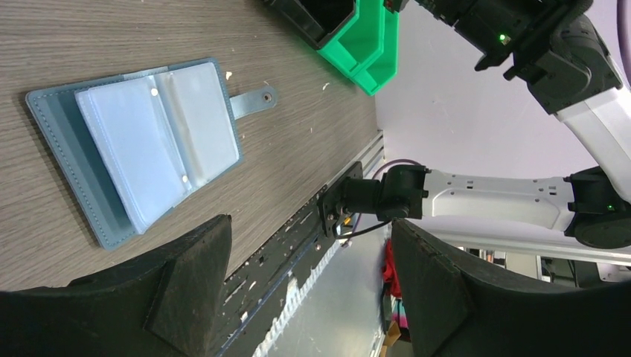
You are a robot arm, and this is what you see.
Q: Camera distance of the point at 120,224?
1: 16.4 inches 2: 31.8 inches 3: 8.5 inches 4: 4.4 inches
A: 3
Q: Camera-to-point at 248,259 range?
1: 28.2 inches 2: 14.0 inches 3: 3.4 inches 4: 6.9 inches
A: 2
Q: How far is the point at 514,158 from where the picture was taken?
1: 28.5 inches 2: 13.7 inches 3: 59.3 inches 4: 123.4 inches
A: 1
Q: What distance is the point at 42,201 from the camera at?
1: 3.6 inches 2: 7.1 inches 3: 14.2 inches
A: 2
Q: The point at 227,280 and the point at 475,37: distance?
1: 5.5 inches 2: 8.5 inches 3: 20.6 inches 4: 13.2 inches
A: 4
